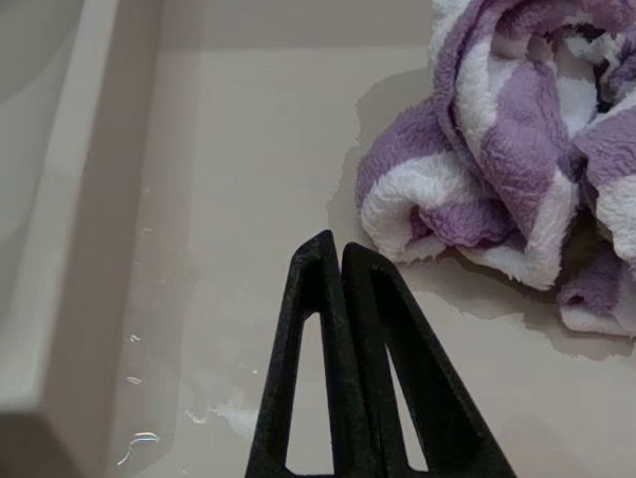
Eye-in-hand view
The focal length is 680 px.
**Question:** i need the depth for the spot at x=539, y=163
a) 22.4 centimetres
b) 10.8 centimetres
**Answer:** a) 22.4 centimetres

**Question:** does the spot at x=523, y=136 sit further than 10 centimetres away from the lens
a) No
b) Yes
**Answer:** b) Yes

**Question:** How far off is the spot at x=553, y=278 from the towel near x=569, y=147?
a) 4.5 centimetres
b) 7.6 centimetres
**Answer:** a) 4.5 centimetres

